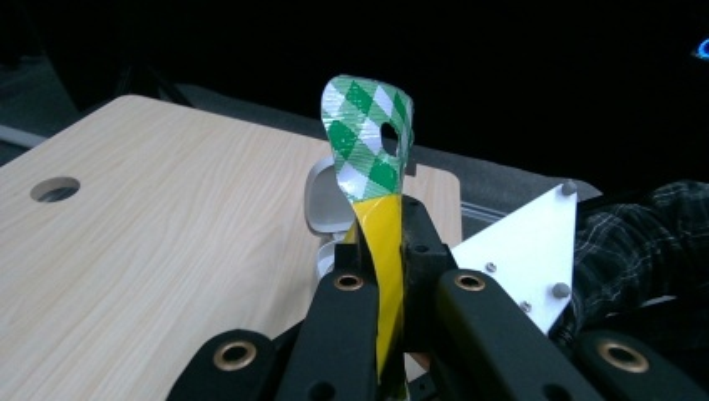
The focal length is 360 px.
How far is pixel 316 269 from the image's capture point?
29.9 cm

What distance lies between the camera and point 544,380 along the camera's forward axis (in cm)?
4.9

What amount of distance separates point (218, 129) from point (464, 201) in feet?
3.981

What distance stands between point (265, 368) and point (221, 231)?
41.2cm

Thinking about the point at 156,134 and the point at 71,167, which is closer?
the point at 71,167

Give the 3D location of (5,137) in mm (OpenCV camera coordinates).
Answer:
(-1463, -264, 1513)

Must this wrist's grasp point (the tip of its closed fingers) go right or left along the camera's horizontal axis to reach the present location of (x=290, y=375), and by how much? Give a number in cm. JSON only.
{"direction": "left", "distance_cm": 1.9}

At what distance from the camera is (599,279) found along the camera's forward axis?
338 millimetres

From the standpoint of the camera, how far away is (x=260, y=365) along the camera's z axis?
2.17 inches

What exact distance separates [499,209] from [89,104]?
5.831 ft

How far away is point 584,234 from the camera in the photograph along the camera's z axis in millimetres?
371

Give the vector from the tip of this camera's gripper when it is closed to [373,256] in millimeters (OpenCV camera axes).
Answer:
(-5, 5, -34)

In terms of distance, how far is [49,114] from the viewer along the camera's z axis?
5.563 feet

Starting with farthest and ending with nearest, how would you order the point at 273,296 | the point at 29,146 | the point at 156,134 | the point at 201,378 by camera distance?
the point at 29,146 > the point at 156,134 > the point at 273,296 > the point at 201,378

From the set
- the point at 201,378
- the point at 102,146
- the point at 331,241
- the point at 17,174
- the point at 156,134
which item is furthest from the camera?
the point at 156,134

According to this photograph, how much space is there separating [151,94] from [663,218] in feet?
5.900

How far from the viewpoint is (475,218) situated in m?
1.511

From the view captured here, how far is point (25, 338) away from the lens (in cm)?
31.5

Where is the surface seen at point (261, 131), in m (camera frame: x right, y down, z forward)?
(-0.157, -0.118, 0.614)

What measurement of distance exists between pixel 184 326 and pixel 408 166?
0.404 metres

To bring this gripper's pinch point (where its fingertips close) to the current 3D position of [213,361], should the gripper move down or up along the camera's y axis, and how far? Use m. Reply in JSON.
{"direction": "down", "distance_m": 0.017}

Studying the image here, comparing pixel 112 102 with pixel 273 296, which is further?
pixel 112 102

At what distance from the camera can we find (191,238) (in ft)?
1.393

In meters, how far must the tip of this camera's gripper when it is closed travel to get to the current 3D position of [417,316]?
0.038

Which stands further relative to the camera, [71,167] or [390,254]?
[71,167]

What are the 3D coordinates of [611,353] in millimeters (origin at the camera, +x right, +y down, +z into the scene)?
(40, 24, 56)

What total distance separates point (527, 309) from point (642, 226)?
11.82 inches
